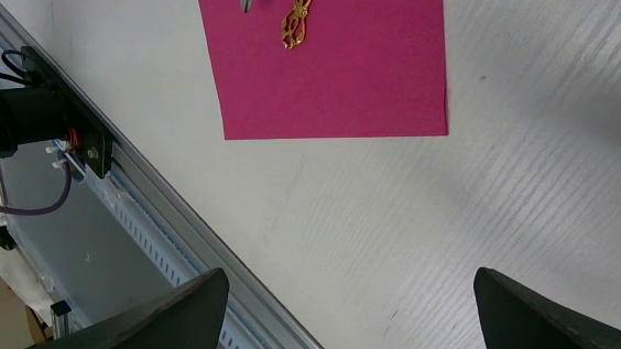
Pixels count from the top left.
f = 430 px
Need depth of the ornate handle from the camera. A rough figure will do.
28 cm
Is the ornate handle right of the gripper or left of it?
Left
